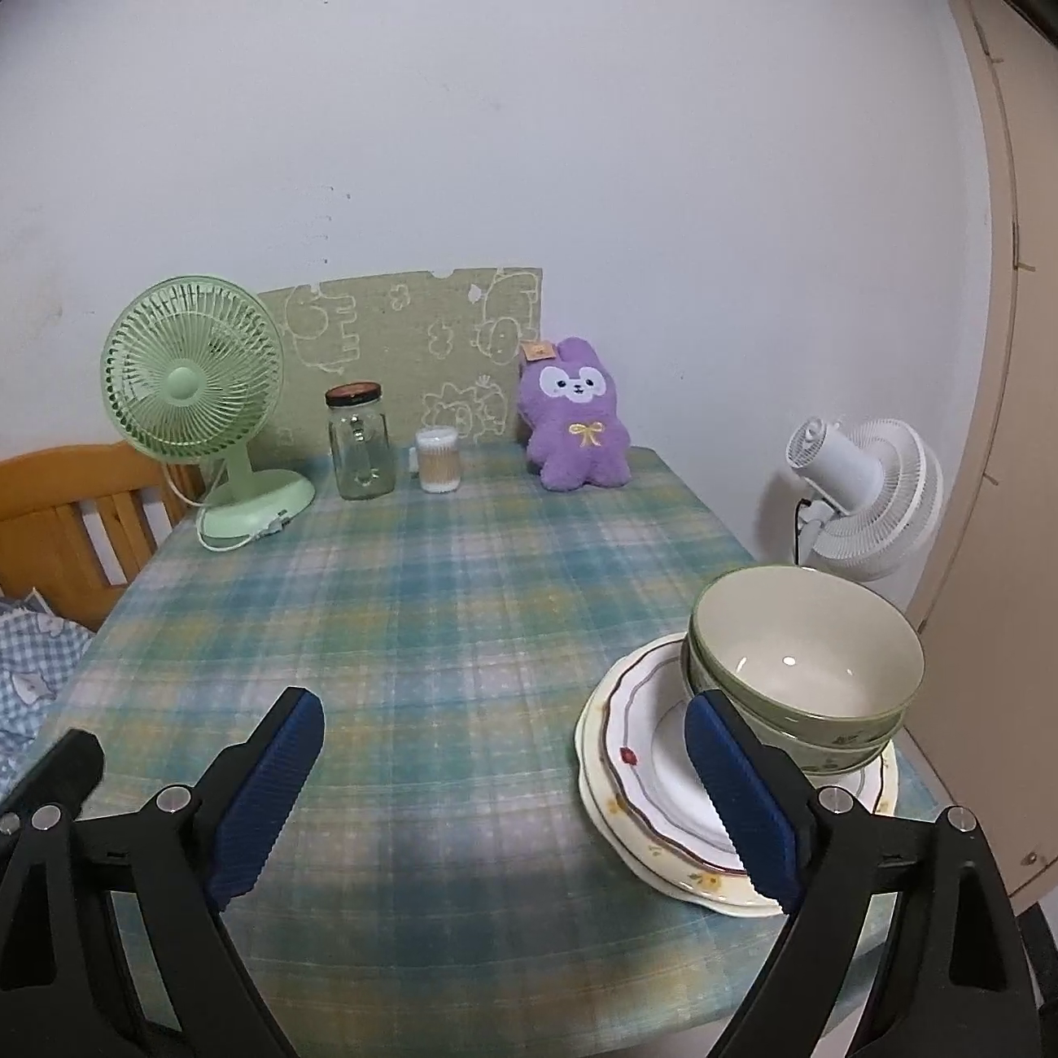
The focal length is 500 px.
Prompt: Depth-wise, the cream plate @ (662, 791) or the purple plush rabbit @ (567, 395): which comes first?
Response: the cream plate

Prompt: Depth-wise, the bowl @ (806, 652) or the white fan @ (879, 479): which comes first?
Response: the bowl

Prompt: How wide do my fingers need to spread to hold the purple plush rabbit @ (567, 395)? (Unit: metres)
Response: roughly 0.118 m

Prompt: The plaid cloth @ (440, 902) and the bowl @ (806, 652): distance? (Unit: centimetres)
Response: roughly 23.9 cm

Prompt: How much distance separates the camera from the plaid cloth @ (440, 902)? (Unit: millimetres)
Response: roughly 221 mm

